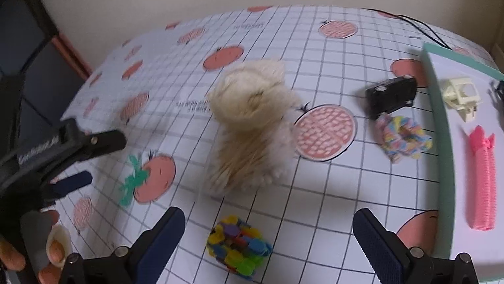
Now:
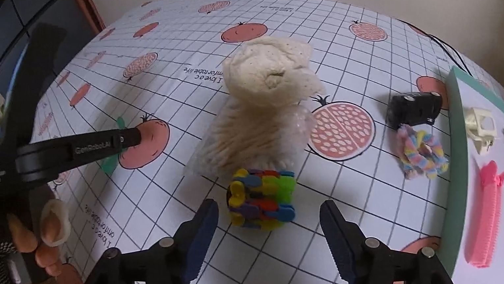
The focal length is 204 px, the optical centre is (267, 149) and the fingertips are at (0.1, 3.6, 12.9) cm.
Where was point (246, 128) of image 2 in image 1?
[239, 150]
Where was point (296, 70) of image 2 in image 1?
[273, 89]
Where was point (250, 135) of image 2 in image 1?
[244, 155]
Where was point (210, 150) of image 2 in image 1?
[213, 174]
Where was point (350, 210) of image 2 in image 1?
[345, 202]
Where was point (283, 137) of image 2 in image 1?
[272, 152]
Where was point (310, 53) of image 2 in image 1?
[283, 68]
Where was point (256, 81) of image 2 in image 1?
[239, 107]
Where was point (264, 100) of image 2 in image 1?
[248, 125]
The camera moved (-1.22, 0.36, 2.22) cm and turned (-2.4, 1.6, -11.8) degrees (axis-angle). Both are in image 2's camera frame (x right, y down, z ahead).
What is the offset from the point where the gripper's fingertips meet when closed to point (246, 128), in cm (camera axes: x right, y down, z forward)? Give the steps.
Same point in image 1: (239, 150)
Lens distortion: too large to triangulate
Depth ~ 14.9 cm
Right of the camera = (x - centre x) * depth / focal length = (246 - 267) * 14.9 / 204 = -1.5 cm
Down from the camera = (y - centre y) * depth / focal length = (128 - 149) * 14.9 / 204 = -1.5 cm
From the fingertips = (right, down, depth) - fingertips = (-1.5, -1.5, 14.9) - (0.1, 3.6, 12.9) = (-1.6, -5.1, 2.0) cm
Between the fingers? no
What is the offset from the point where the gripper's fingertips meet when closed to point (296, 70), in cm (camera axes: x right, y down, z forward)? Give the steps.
Same point in image 1: (273, 89)
Lens distortion: too large to triangulate
Depth ~ 15.4 cm
Right of the camera ~ 2.4 cm
Down from the camera ~ -6.3 cm
From the fingertips = (right, down, depth) - fingertips = (2.4, -6.3, 15.4) - (0.1, 3.6, 12.9) = (2.3, -9.9, 2.5) cm
Between the fingers? no
